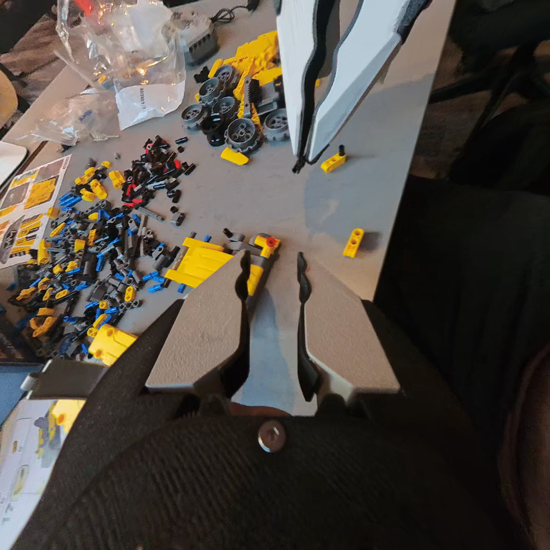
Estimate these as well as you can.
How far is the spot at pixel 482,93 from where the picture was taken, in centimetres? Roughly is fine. 97
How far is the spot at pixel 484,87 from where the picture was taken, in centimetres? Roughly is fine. 81
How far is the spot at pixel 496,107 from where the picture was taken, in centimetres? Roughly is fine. 77
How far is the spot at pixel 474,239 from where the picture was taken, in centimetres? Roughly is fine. 24
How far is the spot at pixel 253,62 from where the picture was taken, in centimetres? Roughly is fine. 29
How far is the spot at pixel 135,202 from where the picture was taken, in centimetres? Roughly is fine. 28
